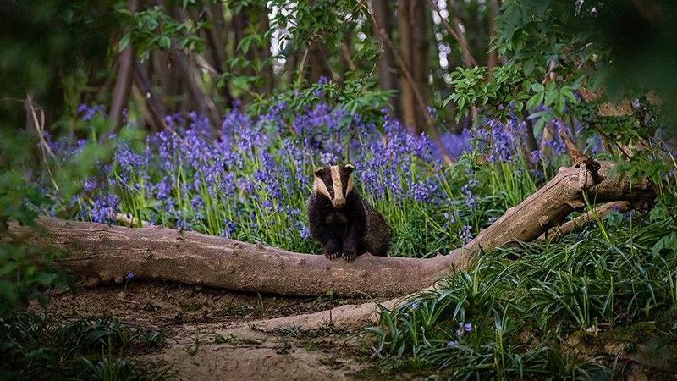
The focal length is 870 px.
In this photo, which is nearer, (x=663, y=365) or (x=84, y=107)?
(x=663, y=365)

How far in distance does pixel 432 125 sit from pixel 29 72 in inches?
281

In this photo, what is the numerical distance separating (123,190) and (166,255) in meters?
2.31

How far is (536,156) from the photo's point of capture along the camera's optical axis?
7.39m

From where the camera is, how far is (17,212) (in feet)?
11.7

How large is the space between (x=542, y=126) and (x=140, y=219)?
4.74m

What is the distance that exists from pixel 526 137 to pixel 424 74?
3.62m

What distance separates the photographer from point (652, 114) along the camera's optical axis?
16.6 ft

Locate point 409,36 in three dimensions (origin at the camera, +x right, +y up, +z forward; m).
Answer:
(0.89, 1.93, 10.98)

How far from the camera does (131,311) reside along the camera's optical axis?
19.6ft

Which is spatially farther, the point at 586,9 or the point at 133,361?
the point at 133,361

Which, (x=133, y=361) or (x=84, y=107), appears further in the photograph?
(x=84, y=107)

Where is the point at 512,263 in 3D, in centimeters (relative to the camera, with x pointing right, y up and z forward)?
(107, -45, 536)

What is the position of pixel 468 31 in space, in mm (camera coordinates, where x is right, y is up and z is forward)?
(2107, 2574, 14148)

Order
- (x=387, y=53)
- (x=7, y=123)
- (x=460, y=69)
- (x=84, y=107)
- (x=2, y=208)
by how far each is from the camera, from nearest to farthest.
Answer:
(x=7, y=123) → (x=2, y=208) → (x=460, y=69) → (x=84, y=107) → (x=387, y=53)

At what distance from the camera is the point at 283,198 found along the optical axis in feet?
24.5

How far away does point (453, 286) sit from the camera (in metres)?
5.02

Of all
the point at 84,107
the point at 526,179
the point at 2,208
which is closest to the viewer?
the point at 2,208

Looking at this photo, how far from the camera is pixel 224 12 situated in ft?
48.9

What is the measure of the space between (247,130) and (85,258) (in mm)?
2273

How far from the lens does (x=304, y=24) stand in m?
6.92

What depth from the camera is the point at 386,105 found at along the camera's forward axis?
26.5ft

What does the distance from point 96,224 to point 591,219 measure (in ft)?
11.6
